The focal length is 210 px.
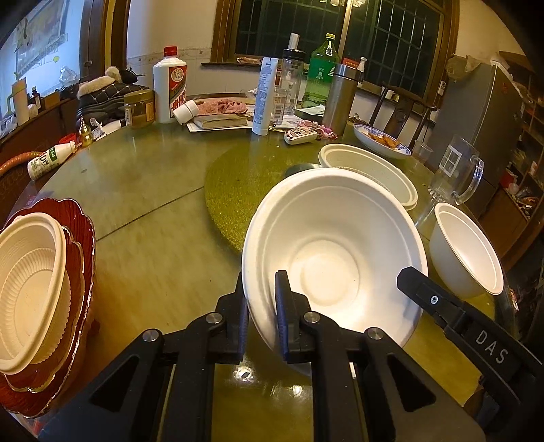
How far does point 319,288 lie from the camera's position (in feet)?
0.479

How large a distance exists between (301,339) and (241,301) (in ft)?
0.110

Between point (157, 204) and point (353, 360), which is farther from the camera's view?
point (157, 204)

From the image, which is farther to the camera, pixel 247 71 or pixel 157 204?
pixel 247 71

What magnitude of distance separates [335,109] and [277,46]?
4.398 ft

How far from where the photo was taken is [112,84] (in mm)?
391

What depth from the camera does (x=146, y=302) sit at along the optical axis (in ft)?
0.534

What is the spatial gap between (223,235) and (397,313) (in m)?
0.173

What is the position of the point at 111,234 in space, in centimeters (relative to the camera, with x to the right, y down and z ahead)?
(-18.1, 1.4, 20.6)

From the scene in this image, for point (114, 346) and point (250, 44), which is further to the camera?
point (250, 44)

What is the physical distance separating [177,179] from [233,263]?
6.57 inches

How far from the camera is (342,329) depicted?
7.2 centimetres

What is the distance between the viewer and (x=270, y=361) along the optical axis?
0.143 metres

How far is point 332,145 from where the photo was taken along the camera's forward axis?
10.82 inches

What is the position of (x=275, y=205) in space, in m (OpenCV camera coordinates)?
(0.008, -0.010, 0.118)

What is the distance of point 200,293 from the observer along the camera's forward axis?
180 millimetres

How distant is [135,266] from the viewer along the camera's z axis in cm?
18.6
